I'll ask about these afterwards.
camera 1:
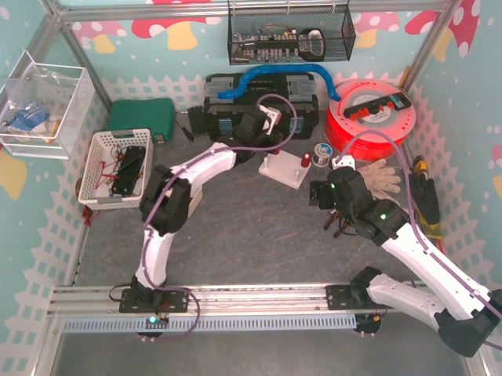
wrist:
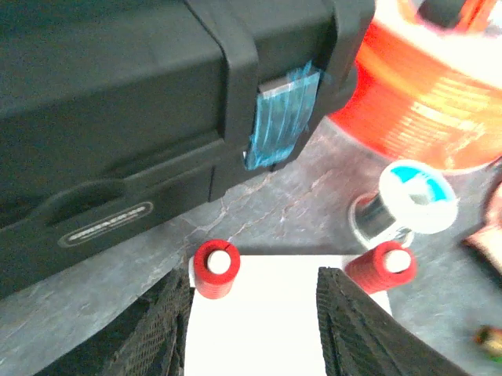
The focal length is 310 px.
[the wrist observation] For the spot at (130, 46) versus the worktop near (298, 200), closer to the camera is the spot at (130, 46).
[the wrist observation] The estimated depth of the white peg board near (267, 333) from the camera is 223 mm.
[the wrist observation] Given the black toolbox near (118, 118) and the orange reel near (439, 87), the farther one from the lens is the orange reel.
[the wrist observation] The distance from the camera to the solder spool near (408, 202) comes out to 245 mm.
